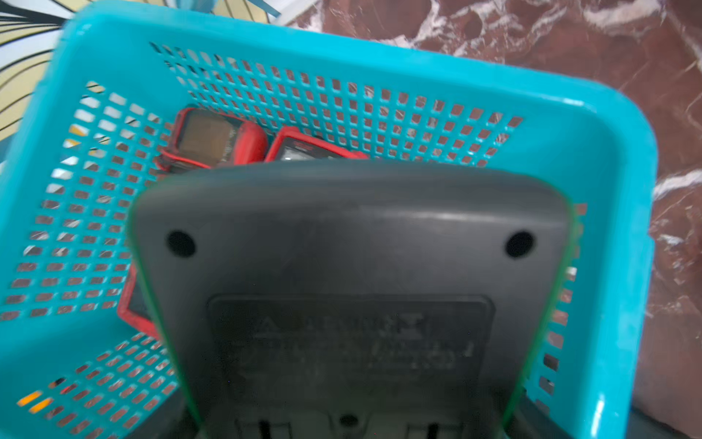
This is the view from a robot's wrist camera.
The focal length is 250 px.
Query: To slide the multimeter seen at (213, 138) toward the centre of the photo, which side of it should you push on, left or right?
Result: Left
Query: Suppose the multimeter seen at (213, 138) gets nudged to the left in the picture; would it end up more centred?
Result: No
